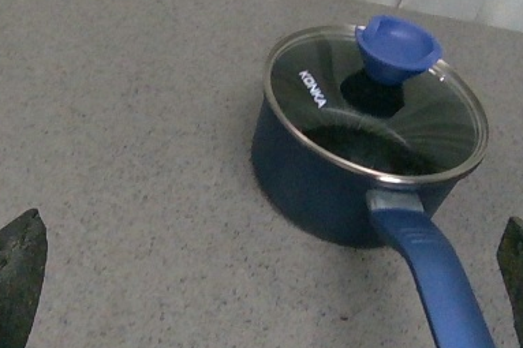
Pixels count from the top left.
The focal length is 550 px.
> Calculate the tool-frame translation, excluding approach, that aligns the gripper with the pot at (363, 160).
Right: 3.2 inches and down: 4.8 inches
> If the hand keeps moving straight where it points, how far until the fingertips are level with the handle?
About 3.8 inches
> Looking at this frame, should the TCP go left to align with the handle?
No
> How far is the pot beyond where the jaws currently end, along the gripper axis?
About 8.4 inches
